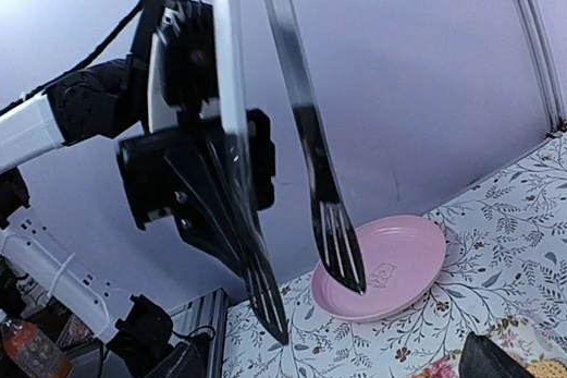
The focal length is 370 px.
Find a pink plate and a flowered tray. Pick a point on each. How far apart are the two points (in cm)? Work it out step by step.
Pink plate: at (404, 247), depth ≈ 52.1 cm
Flowered tray: at (529, 345), depth ≈ 29.8 cm
Offset across the image ≈ 10.5 cm
Depth offset = 52.1 − 29.8 = 22.3 cm
Straight-line distance = √(offset across the image² + depth offset²) = √(10.5² + 22.3²) = 24.6 cm
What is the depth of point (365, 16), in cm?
53.8
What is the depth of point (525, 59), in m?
0.597
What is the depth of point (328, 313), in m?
0.453
